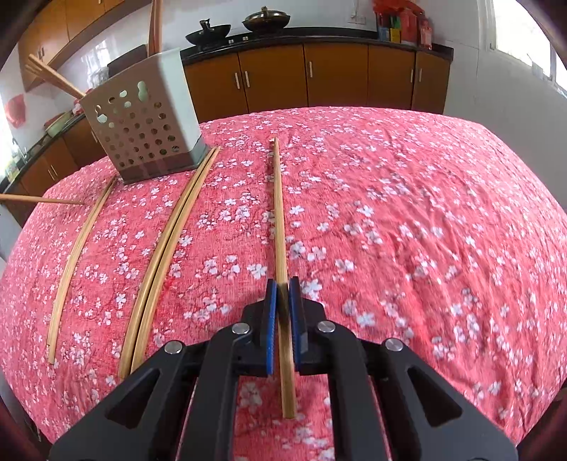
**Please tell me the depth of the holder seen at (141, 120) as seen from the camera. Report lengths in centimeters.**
17.6

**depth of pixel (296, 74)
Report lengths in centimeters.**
105.2

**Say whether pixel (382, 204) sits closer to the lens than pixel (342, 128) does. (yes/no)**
yes

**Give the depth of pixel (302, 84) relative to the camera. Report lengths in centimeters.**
110.7

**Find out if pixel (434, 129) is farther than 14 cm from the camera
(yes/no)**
yes

